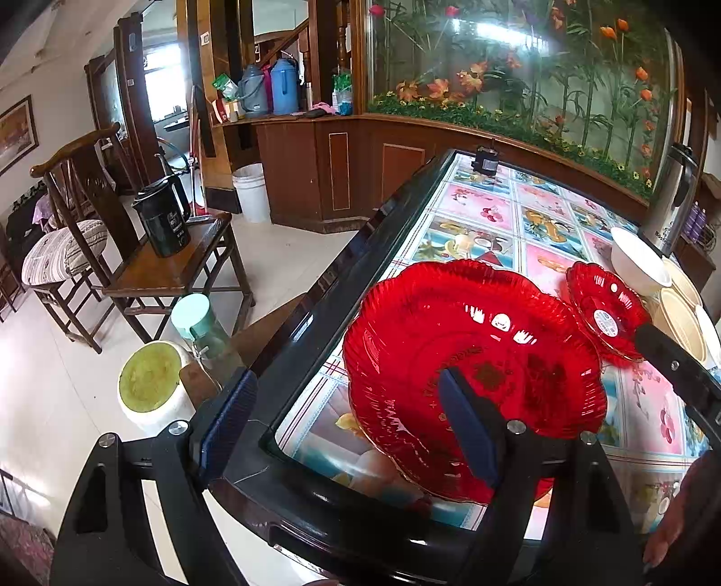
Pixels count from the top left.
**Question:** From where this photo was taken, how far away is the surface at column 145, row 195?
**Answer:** 669 millimetres

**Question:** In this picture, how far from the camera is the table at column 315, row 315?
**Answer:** 252 millimetres

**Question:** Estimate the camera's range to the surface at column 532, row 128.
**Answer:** 957 millimetres

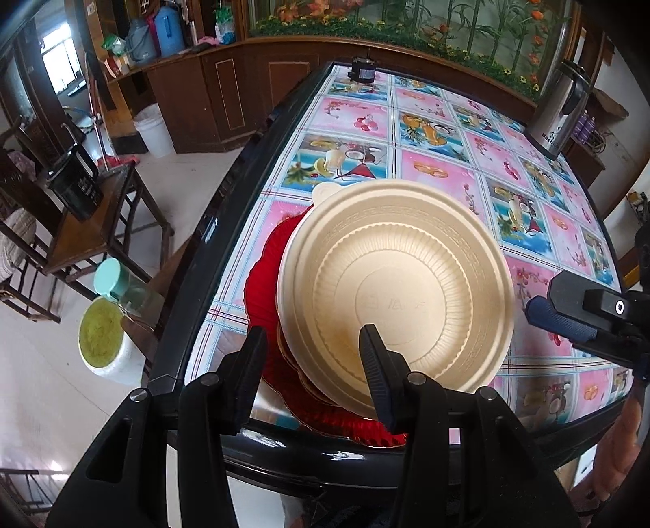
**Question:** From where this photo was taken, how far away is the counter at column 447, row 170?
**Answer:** 313 millimetres

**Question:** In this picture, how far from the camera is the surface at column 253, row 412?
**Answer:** 170 millimetres

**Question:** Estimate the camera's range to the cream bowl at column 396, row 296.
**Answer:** 157 millimetres

